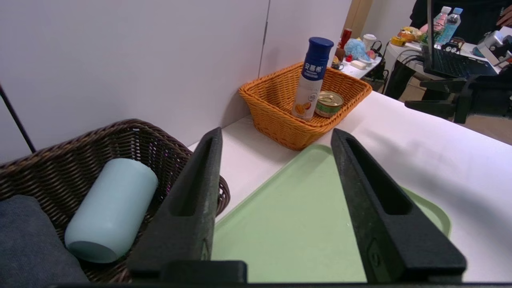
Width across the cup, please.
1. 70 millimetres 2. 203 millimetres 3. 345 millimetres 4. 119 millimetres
1. 70 millimetres
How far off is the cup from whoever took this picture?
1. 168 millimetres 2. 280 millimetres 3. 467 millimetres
2. 280 millimetres
